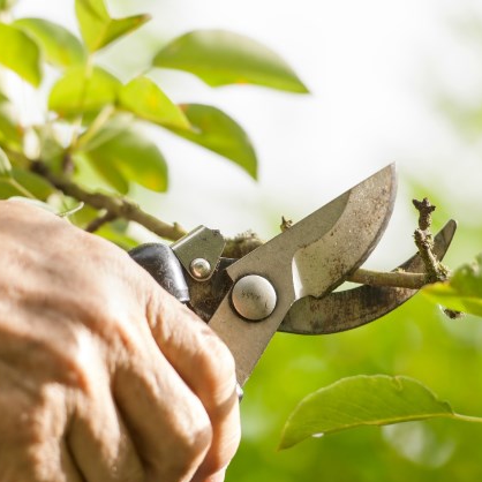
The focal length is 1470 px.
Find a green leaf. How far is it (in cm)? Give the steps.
Pixel: (362, 406)
Edges: (286, 420), (447, 404)
Apparent span = √((447 − 286)² + (420 − 404)²) = 162 px
Real span ≈ 4.8 cm
Depth = focal length × real span ÷ apparent span = 1470 × 4.8 ÷ 162 = 43.6 cm
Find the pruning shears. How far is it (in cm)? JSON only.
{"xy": [241, 317], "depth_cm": 49.6}
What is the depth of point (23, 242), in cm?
43.9
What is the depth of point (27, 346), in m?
0.420
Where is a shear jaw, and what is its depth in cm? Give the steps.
Pixel: (300, 266)
Edges: (221, 338), (394, 177)
Apparent span = √((394 − 221)² + (338 − 177)²) = 236 px
Real span ≈ 7.9 cm
Depth = focal length × real span ÷ apparent span = 1470 × 7.9 ÷ 236 = 49.2 cm
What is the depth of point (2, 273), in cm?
42.9
